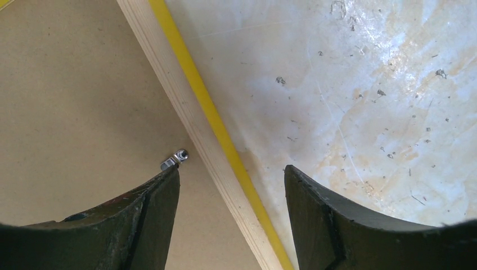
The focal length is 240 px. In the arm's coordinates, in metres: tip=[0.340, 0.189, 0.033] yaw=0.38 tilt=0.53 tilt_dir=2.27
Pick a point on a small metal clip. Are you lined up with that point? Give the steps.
Small metal clip: at (179, 157)
Spot straight below the gripper: (235, 163)
Gap right in the image: about -0.039 m
Gap up in the image: about -0.001 m
Image right, in the arm's axes = (cos(yaw), sin(yaw)) = (cos(0.38), sin(0.38)) = (0.929, 0.371)
Image up, in the arm's axes = (-sin(yaw), cos(yaw)) = (-0.371, 0.929)
Move = gap right * image right + gap up * image up = -0.039 * (0.929, 0.371) + (-0.001) * (-0.371, 0.929) = (-0.036, -0.015) m
New position = tip + move = (0.340, 0.189) + (-0.036, -0.015) = (0.304, 0.174) m
Length of the move = sqrt((-0.036)^2 + (-0.015)^2) = 0.039 m
Lined up (within 0.02 m)? 0.039 >= 0.02, so no
